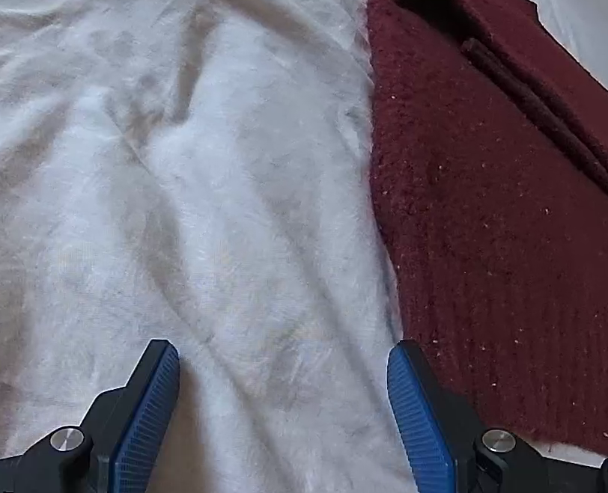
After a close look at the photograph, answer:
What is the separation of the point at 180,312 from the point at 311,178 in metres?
0.068

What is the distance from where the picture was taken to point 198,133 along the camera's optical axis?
149 millimetres

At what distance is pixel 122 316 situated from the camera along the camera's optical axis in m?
0.112

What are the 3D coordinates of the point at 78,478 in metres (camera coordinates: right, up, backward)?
(-0.038, -0.041, -0.066)

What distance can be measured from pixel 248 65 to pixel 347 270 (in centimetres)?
8.8

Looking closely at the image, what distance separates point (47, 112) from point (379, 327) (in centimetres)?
13.0

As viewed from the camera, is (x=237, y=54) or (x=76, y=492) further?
(x=237, y=54)

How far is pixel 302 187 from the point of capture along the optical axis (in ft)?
0.516

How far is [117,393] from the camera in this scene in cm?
8.7

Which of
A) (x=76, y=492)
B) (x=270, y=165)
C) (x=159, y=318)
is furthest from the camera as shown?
(x=270, y=165)

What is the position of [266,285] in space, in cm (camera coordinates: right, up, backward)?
(-1.1, -1.2, -13.8)

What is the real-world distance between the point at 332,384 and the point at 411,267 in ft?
0.156

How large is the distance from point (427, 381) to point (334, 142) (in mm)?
102

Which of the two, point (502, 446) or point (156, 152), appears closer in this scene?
point (502, 446)

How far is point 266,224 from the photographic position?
0.146m

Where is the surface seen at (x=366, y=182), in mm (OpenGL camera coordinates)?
(23, 24, -170)

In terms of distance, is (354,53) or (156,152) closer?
(156,152)

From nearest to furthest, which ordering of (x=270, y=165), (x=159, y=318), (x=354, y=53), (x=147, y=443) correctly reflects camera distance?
(x=147, y=443) < (x=159, y=318) < (x=270, y=165) < (x=354, y=53)

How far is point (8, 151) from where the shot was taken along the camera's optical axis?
0.115 metres

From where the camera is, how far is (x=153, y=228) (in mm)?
128

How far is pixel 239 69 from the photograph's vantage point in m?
0.167

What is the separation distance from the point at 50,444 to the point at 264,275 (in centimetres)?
8.2

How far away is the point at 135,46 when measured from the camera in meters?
0.153
